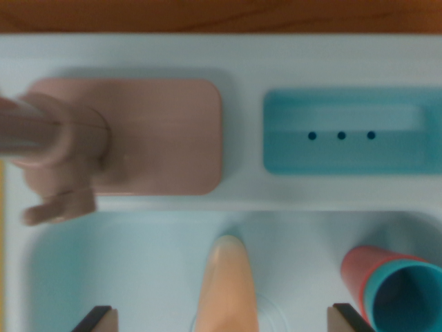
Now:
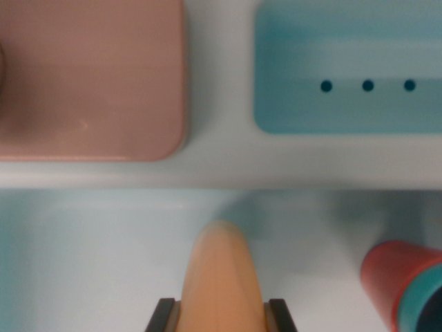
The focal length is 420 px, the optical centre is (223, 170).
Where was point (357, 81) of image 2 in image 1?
[334, 133]
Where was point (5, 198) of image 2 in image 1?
[81, 218]
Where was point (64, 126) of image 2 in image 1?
[146, 174]
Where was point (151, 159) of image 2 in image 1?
[200, 194]
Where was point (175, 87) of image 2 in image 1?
[216, 149]
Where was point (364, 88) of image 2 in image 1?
[339, 137]
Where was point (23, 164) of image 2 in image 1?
[115, 197]
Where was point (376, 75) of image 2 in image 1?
[347, 128]
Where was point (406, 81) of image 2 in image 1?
[368, 133]
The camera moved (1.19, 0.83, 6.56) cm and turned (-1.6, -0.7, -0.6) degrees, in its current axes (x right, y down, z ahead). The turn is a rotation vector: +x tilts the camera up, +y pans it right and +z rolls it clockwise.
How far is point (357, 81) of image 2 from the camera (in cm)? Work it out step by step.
Same point in image 1: (334, 133)
Lens distortion: small
With the camera's turn undone = (334, 133) rotated by (1.6, 0.7, 0.6) degrees = (340, 122)
Shift in y = 122 − 81 = 41 px
Pixels from centre = 122 − 170 = -48 px
Depth = (focal length × move down − pixels from centre × move ahead) / shift = (420 × 0.83 − (-48) × 6.56) / 41 = (348.6 − (-314.88)) / 41 = 663.48 / 41 = 16.2 cm
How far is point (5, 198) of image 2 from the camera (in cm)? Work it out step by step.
Same point in image 1: (81, 218)
Lens distortion: small
With the camera's turn undone = (81, 218) rotated by (1.6, 0.7, 0.6) degrees = (87, 205)
Shift in x = 87 − 5 = 82 px
Pixels from centre = 87 − 223 = -136 px
Depth = (focal length × move right − pixels from centre × move ahead) / shift = (420 × 1.19 − (-136) × 6.56) / 82 = (499.8 − (-892.16)) / 82 = 1391.96 / 82 = 17.0 cm
